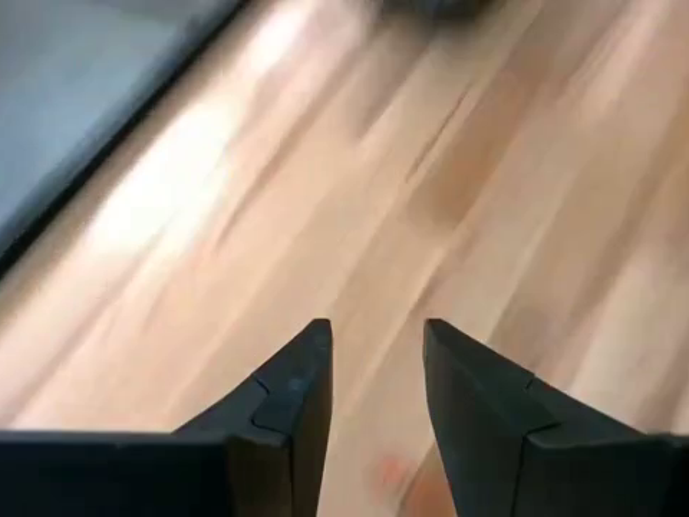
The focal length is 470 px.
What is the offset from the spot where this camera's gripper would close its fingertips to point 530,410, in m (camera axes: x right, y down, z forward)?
(0.016, 0.001, -0.046)

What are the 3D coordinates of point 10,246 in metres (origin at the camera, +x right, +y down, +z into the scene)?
(-0.247, -0.009, 0.338)

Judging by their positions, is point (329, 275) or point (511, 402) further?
point (329, 275)

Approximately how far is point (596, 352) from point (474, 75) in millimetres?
206

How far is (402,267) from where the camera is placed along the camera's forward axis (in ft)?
0.898

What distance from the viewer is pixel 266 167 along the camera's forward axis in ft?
1.096

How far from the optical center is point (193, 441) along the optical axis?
0.115 feet

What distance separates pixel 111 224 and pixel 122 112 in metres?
0.100

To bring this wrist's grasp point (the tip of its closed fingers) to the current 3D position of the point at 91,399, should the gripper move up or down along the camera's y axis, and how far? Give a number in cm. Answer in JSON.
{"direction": "down", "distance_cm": 6.6}

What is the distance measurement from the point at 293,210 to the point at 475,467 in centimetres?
25.2

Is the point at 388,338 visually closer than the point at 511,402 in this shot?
No

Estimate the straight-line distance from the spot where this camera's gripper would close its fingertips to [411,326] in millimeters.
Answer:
150

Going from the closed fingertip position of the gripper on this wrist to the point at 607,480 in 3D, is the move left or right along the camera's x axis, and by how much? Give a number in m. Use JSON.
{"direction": "right", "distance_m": 0.016}

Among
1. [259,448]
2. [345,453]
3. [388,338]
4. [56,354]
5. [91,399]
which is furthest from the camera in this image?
[56,354]

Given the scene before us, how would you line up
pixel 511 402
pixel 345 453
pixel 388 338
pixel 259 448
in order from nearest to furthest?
pixel 259 448, pixel 511 402, pixel 345 453, pixel 388 338

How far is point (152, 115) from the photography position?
0.390 meters

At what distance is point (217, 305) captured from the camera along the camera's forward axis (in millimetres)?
290

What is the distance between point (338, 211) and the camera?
303 millimetres

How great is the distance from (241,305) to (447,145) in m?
0.168

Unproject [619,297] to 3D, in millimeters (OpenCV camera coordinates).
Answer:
(141, 20, 239)

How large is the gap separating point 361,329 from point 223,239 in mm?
117

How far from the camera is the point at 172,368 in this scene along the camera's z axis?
0.277m

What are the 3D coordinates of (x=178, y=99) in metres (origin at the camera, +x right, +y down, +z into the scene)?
(-0.140, -0.134, 0.391)

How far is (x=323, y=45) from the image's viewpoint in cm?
38.2

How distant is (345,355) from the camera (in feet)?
0.843

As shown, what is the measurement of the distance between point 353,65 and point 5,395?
336 millimetres

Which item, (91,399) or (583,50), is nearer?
(91,399)
